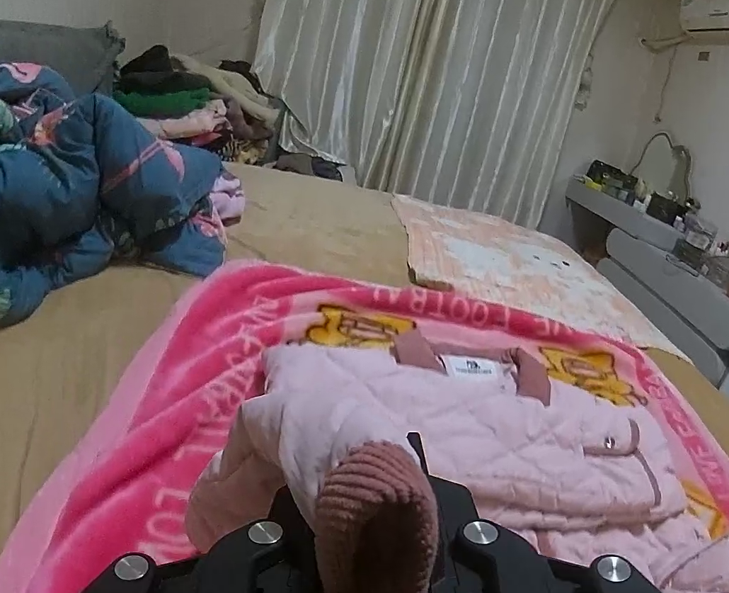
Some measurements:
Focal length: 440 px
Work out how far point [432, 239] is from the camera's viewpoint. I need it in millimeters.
around 1280 millimeters
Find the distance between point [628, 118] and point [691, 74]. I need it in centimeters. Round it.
around 66 centimeters
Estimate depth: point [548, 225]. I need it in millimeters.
around 2950 millimeters
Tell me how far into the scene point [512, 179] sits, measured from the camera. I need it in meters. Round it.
around 2.80 meters
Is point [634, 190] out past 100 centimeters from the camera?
yes
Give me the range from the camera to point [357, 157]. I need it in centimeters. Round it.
around 270 centimeters
